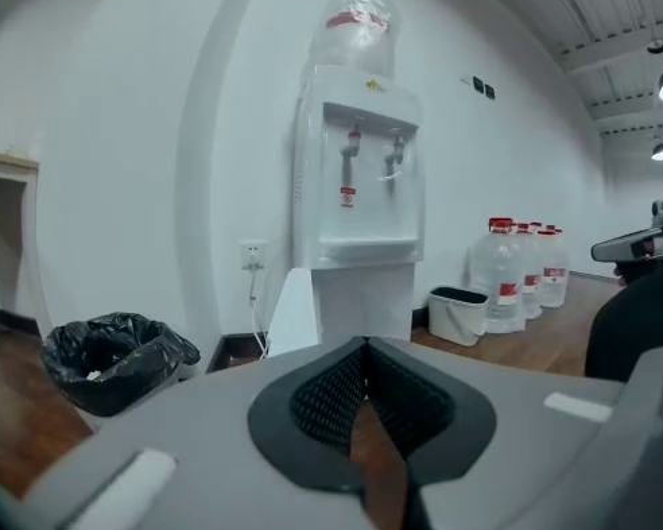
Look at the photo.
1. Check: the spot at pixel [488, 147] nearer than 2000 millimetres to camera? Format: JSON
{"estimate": true}
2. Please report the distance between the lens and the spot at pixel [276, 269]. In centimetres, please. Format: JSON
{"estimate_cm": 69.2}
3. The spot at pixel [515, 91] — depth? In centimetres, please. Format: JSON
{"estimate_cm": 77.6}
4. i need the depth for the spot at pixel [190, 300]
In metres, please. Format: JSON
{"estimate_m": 0.474}
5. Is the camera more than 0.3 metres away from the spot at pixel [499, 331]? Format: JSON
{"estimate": true}
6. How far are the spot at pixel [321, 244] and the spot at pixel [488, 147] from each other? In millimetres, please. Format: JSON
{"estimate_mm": 1136}
